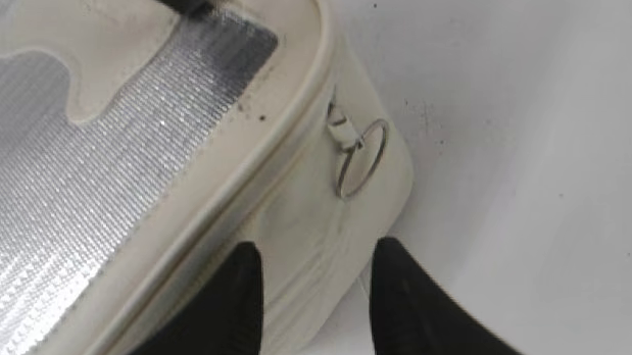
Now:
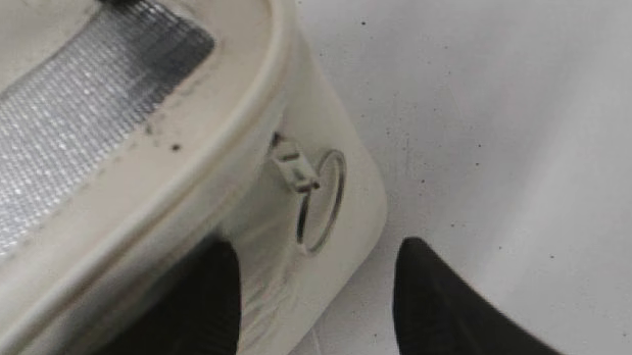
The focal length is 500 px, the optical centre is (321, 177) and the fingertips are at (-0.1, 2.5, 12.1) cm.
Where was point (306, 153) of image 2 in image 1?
[352, 119]
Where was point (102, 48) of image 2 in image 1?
[189, 50]
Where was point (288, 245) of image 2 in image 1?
[338, 199]
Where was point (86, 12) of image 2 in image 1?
[170, 23]
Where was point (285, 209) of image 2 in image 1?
[333, 167]
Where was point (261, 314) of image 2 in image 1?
[322, 258]
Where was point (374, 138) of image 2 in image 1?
[395, 108]
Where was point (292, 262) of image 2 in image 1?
[343, 214]
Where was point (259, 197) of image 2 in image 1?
[318, 155]
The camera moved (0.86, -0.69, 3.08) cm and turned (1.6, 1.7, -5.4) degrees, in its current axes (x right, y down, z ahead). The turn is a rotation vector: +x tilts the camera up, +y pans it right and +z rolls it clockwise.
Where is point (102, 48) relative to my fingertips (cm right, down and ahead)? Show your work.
Match in image 1: (189, 50)
Lens distortion: small
With the camera's turn undone = (189, 50) rotated by (-1.6, -1.7, 5.4) degrees = (186, 51)
Shift in x = 186 - 102 = 84 px
Pixels from centre = 186 - 321 = -135 px
Depth = (focal length * move right - pixels from centre * move ahead) / shift = (500 * 0.86 - (-135) * 3.08) / 84 = (430 - (-415.8)) / 84 = 845.8 / 84 = 10.1 cm
Right of the camera = (x - centre x) * depth / focal length = (102 - 321) * 10.1 / 500 = -4.4 cm
Down from the camera = (y - centre y) * depth / focal length = (48 - 177) * 10.1 / 500 = -2.6 cm
Offset = (right, down, depth) - fingertips = (-4.4, -2.6, 10.1) - (-0.1, 2.5, 12.1) = (-4.3, -5.1, -2.0) cm
Between the fingers? no
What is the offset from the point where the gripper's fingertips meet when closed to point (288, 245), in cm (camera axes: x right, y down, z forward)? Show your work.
Match in image 1: (338, 199)
Lens distortion: small
With the camera's turn undone = (338, 199) rotated by (-1.6, -1.7, 5.4) degrees = (320, 214)
Shift in x = 320 - 288 = 32 px
Pixels from centre = 320 - 321 = -1 px
Depth = (focal length * move right - pixels from centre * move ahead) / shift = (500 * 0.86 - (-1) * 3.08) / 32 = (430 - (-3.08)) / 32 = 433.08 / 32 = 13.5 cm
Right of the camera = (x - centre x) * depth / focal length = (288 - 321) * 13.5 / 500 = -0.9 cm
Down from the camera = (y - centre y) * depth / focal length = (245 - 177) * 13.5 / 500 = 1.8 cm
Offset = (right, down, depth) - fingertips = (-0.9, 1.8, 13.5) - (-0.1, 2.5, 12.1) = (-0.8, -0.7, 1.4) cm
Between the fingers? no
